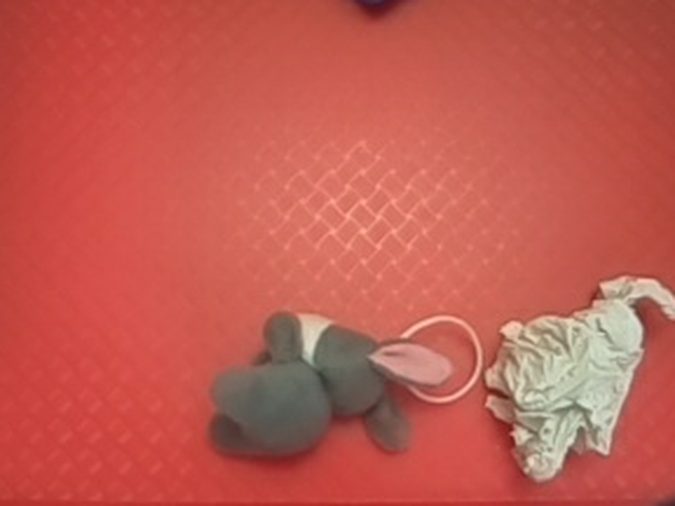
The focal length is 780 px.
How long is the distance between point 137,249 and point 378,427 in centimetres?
11.6

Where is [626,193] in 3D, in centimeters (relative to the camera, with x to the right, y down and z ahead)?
(11.5, -2.4, 31.0)

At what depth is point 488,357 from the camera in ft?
0.971

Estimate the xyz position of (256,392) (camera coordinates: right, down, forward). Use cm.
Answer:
(-2.7, 4.6, 25.4)

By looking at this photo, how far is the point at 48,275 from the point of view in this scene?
0.300 metres

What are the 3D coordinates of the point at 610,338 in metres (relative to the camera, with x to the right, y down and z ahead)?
(0.092, 0.028, 0.257)

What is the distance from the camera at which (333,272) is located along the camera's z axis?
0.989ft

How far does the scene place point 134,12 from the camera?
1.054 ft

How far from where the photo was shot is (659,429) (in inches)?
11.46

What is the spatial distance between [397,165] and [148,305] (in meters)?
0.111

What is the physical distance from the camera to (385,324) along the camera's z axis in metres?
0.298

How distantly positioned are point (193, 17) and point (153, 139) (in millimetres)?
53

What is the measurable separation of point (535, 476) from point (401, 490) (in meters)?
0.052

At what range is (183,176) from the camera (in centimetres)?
30.8

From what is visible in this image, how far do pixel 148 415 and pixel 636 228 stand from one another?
0.204 metres

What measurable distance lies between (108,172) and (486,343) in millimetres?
162

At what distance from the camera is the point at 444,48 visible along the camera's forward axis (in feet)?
1.051

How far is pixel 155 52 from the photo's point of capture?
0.318 meters
